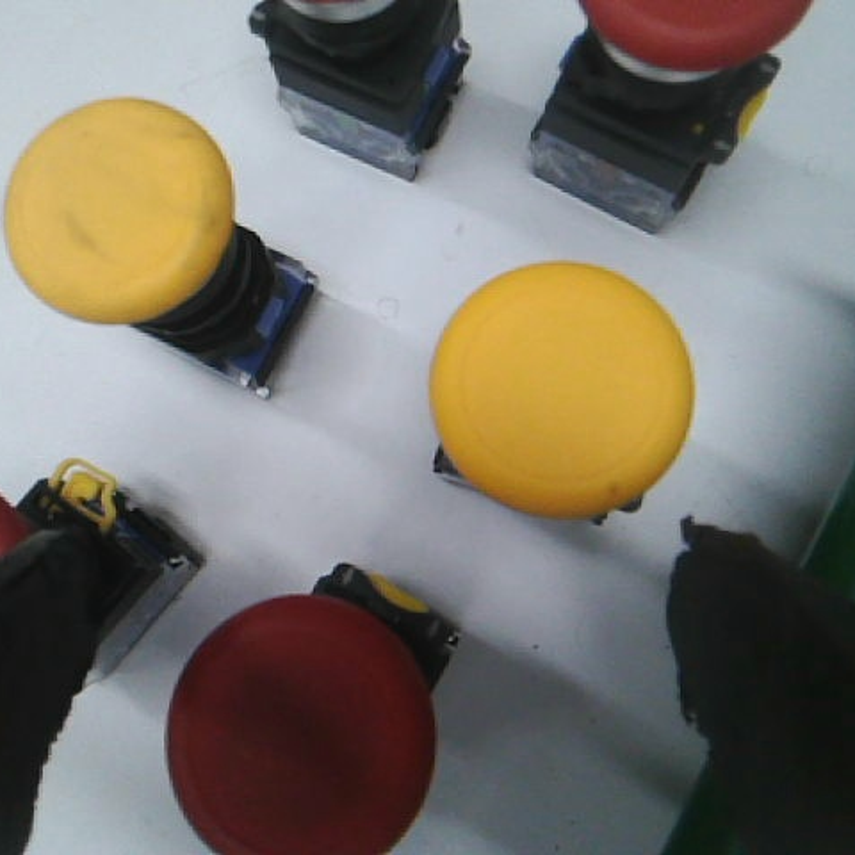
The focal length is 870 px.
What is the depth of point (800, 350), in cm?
19.7
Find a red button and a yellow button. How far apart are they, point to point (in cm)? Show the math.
Red button: at (301, 713), depth ~ 12.2 cm
Yellow button: at (561, 390), depth ~ 12.6 cm
Gap in the image plane ~ 5.8 cm
Depth gap = 12.6 - 12.2 = 0.4 cm
Distance = sqrt(gap in the image plane**2 + depth gap**2) = sqrt(5.8**2 + 0.4**2) = 5.8 cm
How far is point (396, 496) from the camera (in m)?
0.200
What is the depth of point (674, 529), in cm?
19.3
